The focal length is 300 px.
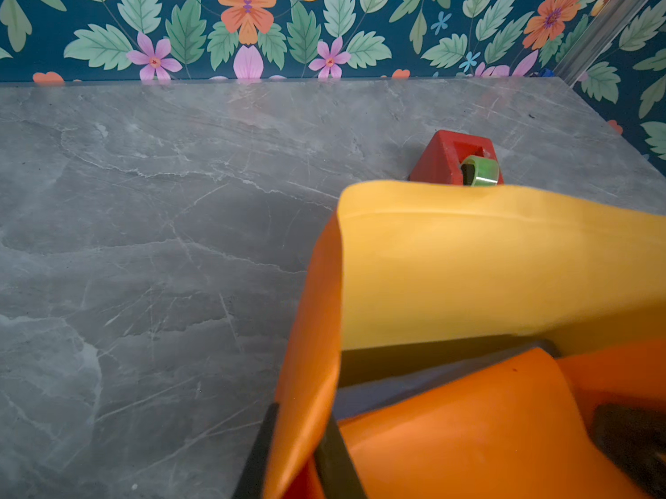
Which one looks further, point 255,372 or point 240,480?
point 255,372

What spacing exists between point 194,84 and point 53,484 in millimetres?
395

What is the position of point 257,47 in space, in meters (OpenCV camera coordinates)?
(-0.105, -0.258, 0.398)

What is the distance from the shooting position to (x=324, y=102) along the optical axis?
16.19 inches

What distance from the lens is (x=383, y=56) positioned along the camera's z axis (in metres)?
0.47

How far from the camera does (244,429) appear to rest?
0.663 feet

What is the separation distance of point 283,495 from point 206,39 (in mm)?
462

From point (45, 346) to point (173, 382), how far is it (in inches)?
3.77

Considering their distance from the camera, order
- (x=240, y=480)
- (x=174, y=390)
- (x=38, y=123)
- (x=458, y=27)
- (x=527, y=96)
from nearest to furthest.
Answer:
(x=240, y=480) < (x=174, y=390) < (x=38, y=123) < (x=458, y=27) < (x=527, y=96)

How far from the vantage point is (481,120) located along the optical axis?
0.47 m

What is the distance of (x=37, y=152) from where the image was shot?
274 millimetres

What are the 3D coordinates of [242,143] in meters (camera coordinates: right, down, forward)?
(-0.107, -0.116, 0.339)

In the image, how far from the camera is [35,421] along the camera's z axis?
0.574ft

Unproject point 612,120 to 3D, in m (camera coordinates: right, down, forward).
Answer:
(0.478, -0.209, 0.568)

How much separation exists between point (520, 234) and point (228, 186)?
0.882 feet

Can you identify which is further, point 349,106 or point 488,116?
point 488,116

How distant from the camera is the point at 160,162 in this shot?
300 millimetres

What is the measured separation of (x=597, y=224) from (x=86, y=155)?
39.3 centimetres

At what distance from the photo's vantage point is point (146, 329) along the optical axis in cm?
21.8

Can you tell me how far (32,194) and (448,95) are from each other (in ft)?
1.79

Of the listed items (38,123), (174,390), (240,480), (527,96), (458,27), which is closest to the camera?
(240,480)

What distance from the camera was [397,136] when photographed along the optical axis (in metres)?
0.41

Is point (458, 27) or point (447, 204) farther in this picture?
point (458, 27)
